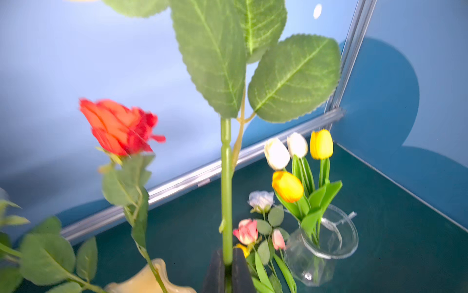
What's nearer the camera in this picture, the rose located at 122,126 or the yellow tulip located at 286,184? rose
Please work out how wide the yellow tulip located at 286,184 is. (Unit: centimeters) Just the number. 3.1
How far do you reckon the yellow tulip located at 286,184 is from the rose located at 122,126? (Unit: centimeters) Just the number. 18.9
